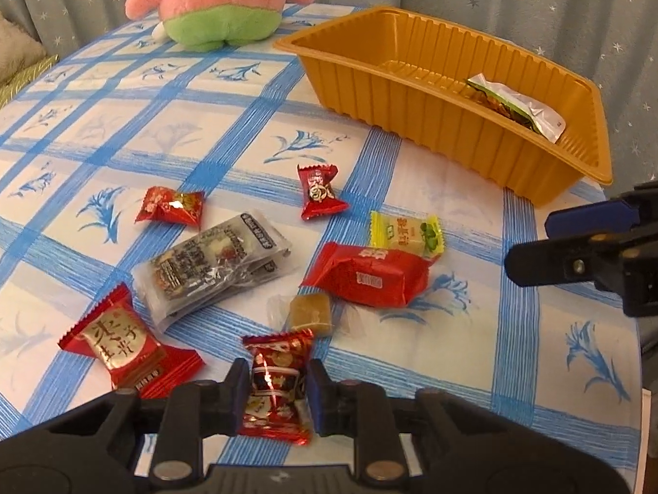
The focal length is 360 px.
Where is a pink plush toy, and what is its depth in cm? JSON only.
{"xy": [207, 8], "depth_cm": 34.6}
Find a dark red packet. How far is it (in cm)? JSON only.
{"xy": [320, 201], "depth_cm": 22.7}
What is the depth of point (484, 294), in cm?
19.2
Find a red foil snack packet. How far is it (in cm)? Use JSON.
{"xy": [280, 357], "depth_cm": 15.8}
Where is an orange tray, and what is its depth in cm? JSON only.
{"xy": [377, 74], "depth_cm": 21.6}
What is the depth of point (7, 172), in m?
0.313
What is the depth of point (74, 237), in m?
0.244
